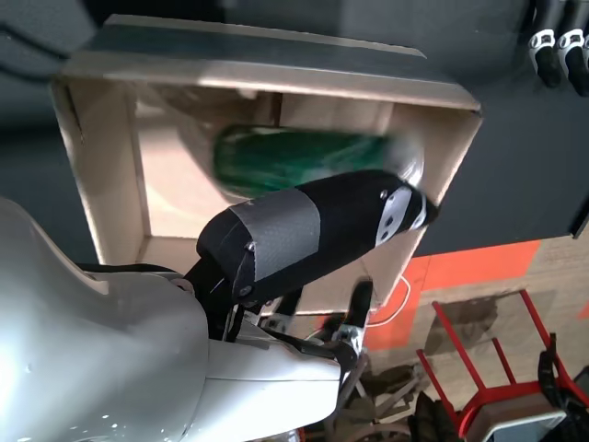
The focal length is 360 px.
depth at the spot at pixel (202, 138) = 287 mm
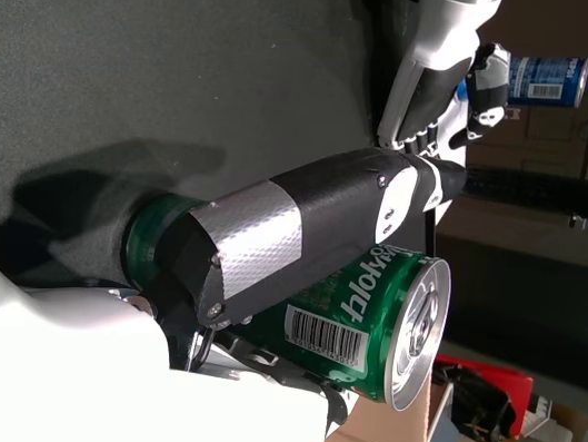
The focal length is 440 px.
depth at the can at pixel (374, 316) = 133 mm
